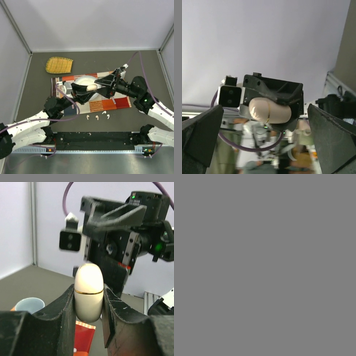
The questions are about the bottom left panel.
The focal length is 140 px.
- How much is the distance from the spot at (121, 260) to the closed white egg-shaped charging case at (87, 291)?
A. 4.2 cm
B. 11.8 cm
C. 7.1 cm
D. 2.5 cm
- B. 11.8 cm
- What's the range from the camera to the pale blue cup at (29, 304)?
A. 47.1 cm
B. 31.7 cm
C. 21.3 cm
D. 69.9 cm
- A. 47.1 cm
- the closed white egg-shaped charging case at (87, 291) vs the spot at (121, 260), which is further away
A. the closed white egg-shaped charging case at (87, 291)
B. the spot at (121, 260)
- B. the spot at (121, 260)
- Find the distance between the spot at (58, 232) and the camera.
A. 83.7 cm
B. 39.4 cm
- A. 83.7 cm
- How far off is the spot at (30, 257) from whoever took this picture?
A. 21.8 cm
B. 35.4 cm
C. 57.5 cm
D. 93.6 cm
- D. 93.6 cm
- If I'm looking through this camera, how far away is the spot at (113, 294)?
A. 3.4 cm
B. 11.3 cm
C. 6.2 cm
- B. 11.3 cm
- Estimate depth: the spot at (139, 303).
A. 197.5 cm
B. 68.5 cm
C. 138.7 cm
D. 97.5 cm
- B. 68.5 cm
